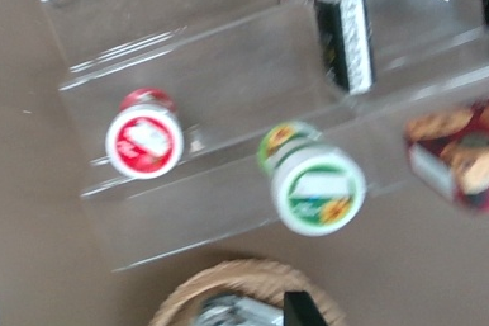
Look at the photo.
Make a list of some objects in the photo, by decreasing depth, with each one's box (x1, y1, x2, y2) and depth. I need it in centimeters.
1. white green lidded container: [105, 89, 184, 179], 36.2 cm
2. white green lidded container: [257, 122, 366, 236], 31.7 cm

